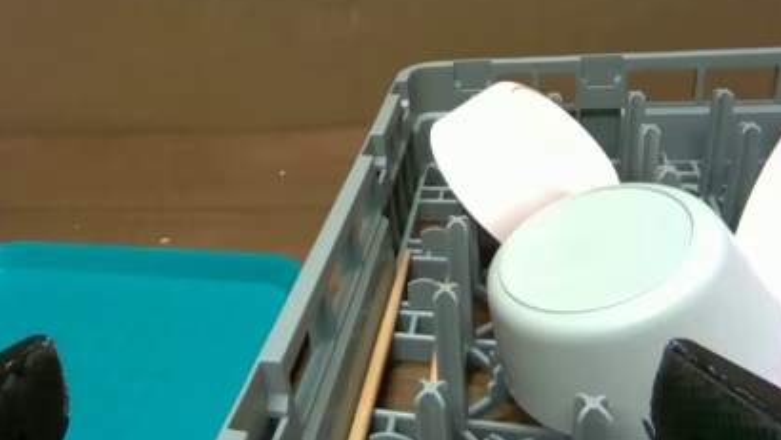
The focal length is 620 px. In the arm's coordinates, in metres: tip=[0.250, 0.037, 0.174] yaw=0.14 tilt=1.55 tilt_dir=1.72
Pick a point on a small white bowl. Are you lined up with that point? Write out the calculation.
Small white bowl: at (621, 273)
Going straight down, the gripper lands: below the image
Error right in the image ≈ 0.088 m
Error up in the image ≈ 0.113 m
Image right, in the arm's axes = (cos(yaw), sin(yaw)) = (cos(0.14), sin(0.14)) = (0.990, 0.140)
Image up, in the arm's axes = (-sin(yaw), cos(yaw)) = (-0.140, 0.990)
Move = error right · image right + error up · image up = 0.088 · (0.990, 0.140) + 0.113 · (-0.140, 0.990) = (0.071, 0.124) m
Target = tip + move = (0.250, 0.037) + (0.071, 0.124) = (0.321, 0.161) m
Length of the move = √(0.071² + 0.124²) = 0.143 m
Lined up (within 0.02 m)? 0.143 ≥ 0.02, so no
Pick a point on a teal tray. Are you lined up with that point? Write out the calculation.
Teal tray: at (157, 317)
Going straight down, the gripper lands: below the image
Error right in the image ≈ -0.154 m
Error up in the image ≈ 0.240 m
Image right, in the arm's axes = (cos(yaw), sin(yaw)) = (cos(0.14), sin(0.14)) = (0.990, 0.140)
Image up, in the arm's axes = (-sin(yaw), cos(yaw)) = (-0.140, 0.990)
Move = error right · image right + error up · image up = -0.154 · (0.990, 0.140) + 0.240 · (-0.140, 0.990) = (-0.186, 0.216) m
Target = tip + move = (0.250, 0.037) + (-0.186, 0.216) = (0.064, 0.253) m
Length of the move = √((-0.186)² + 0.216²) = 0.285 m
Lined up (within 0.02 m)? 0.285 ≥ 0.02, so no
